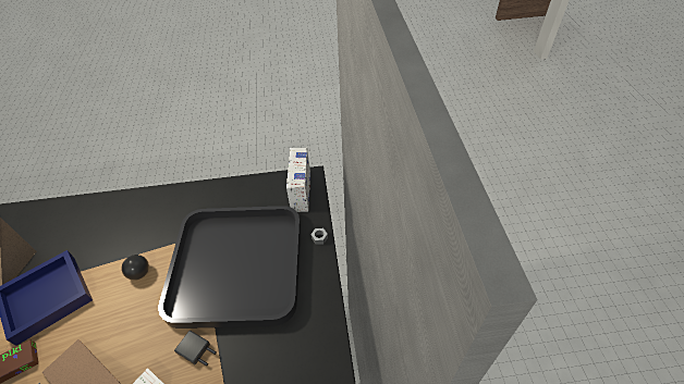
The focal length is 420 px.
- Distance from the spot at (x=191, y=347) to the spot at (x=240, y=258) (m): 0.167 m
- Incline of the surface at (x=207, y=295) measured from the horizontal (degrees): 0°
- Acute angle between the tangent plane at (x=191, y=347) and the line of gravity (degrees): 90°
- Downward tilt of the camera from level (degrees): 50°
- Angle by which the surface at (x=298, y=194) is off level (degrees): 90°
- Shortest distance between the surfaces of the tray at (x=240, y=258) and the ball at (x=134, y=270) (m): 0.038 m
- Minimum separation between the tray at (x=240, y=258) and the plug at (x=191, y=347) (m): 0.008 m
